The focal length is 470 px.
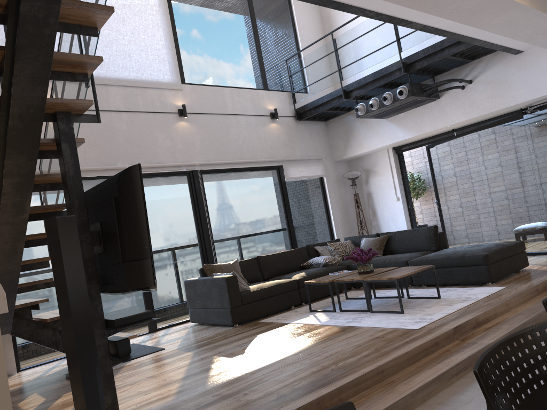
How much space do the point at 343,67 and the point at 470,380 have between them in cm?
529

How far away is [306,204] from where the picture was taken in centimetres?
811

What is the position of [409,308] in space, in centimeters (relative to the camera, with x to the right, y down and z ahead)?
(134, 94, 465)

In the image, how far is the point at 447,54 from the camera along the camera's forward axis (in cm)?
602

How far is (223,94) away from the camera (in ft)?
23.7

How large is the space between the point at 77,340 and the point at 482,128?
6.51 m

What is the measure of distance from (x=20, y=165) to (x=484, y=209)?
677cm

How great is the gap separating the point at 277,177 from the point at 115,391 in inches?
202

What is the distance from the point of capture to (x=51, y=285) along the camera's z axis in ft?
14.6

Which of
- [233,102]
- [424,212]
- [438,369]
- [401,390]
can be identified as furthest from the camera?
[424,212]

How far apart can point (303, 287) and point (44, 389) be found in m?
3.13

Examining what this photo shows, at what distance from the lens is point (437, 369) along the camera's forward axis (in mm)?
3106

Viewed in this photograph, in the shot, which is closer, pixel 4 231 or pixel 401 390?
pixel 401 390

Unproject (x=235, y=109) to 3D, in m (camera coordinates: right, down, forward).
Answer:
(-0.58, -1.60, 7.33)

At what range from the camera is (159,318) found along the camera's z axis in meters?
3.12

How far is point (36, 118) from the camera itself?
2.73 meters

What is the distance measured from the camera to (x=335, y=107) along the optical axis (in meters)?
7.78

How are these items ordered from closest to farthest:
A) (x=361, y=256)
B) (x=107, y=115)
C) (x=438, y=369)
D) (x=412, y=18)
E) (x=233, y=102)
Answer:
(x=438, y=369)
(x=412, y=18)
(x=361, y=256)
(x=107, y=115)
(x=233, y=102)

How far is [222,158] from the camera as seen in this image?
7.03 m

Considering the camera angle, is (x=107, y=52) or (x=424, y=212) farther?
(x=424, y=212)

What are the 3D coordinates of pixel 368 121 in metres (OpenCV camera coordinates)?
(1.59, -1.51, 7.89)

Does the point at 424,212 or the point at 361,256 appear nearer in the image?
the point at 361,256

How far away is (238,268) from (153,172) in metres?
1.71
